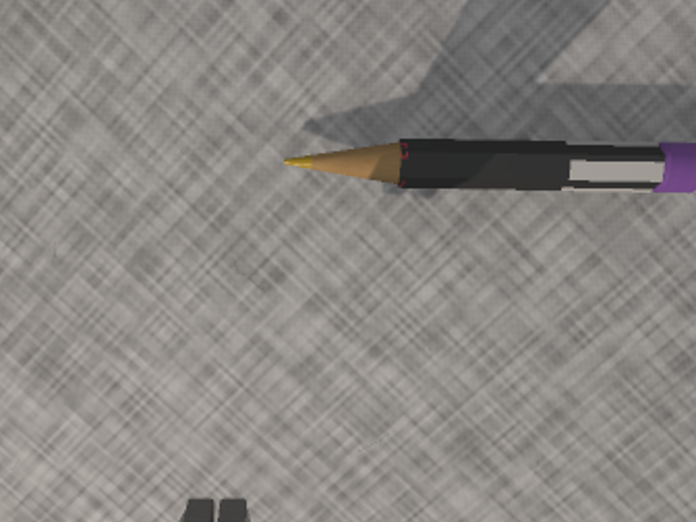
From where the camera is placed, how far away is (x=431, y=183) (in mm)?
149

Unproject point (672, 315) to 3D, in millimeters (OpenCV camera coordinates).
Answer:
(72, 12, 165)

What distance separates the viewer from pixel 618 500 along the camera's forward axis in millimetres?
174

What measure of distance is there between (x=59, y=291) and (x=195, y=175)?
0.043 meters

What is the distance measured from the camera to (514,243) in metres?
0.160

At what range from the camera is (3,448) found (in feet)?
0.542

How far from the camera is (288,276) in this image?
0.160m

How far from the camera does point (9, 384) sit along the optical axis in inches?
6.38

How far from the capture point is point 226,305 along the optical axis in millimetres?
160

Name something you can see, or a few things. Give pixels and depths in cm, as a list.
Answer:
- pencil (520,164): 14.7 cm

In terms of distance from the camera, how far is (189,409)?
0.542ft

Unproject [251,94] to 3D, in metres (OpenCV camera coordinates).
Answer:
(-0.021, -0.036, 0.151)
